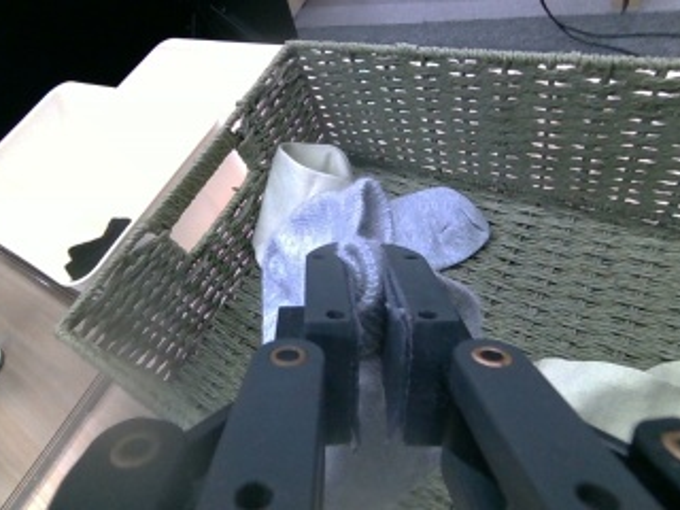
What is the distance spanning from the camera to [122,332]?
0.966 ft

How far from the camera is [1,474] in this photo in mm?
358

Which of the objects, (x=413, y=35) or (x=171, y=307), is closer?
(x=171, y=307)

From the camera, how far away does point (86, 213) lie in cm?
50.4

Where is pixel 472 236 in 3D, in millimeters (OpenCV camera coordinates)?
(92, -13, 326)

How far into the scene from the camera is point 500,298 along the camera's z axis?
1.011 ft

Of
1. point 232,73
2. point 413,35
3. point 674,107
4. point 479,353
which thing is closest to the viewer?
point 479,353

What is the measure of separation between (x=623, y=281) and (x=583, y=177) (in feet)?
0.231

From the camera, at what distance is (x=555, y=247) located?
316 mm

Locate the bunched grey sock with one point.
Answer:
(338, 217)

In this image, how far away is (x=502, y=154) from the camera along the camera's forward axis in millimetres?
326

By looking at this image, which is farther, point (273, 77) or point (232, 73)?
point (232, 73)

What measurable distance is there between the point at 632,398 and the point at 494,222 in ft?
0.491

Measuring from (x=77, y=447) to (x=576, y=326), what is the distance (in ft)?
1.217

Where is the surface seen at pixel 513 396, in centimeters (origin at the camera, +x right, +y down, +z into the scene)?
(2.3, 1.9, 6.2)

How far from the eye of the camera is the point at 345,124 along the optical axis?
0.390 meters

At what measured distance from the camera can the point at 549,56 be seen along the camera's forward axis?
25.3 cm

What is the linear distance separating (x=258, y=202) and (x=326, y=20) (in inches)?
66.24
